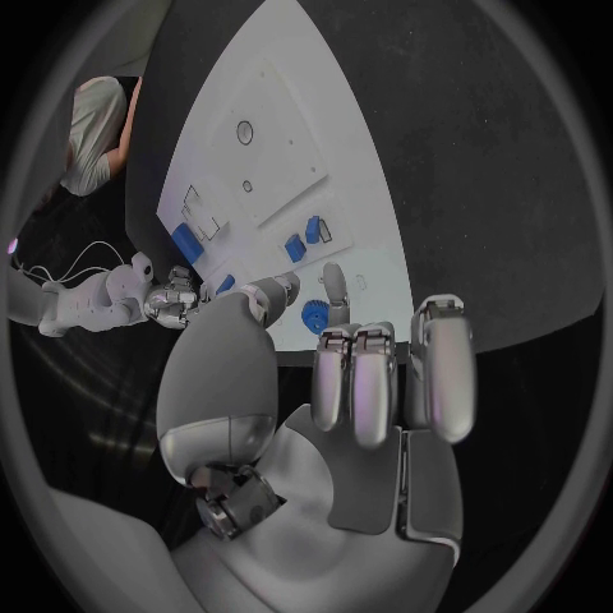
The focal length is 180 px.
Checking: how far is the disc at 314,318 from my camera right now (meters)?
0.273 m
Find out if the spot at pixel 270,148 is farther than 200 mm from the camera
Nope
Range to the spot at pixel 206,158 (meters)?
0.176 m
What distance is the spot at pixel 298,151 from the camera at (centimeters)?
14.3 cm
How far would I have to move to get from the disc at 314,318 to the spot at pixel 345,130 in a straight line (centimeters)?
20.6 cm
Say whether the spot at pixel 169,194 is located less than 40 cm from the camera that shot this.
Yep
